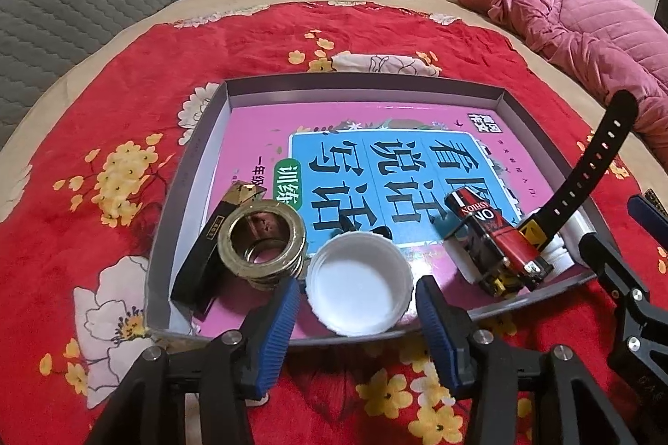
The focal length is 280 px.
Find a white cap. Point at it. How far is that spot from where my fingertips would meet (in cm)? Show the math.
Where the fingertips would meet: at (358, 283), depth ≈ 13.1 cm
White cap: at (360, 291), depth ≈ 13.1 cm
Ahead = object depth − fingertip depth = 13.1 − 13.1 = 0.0 cm
Right of the fingertips ≈ 0.1 cm
Down from the fingertips ≈ 0.4 cm
Distance = √(ahead² + right² + down²) = √(0.0² + 0.1² + 0.4²) = 0.4 cm
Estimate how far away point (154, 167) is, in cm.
19.3
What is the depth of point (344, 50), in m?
0.337
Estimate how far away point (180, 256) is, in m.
0.140
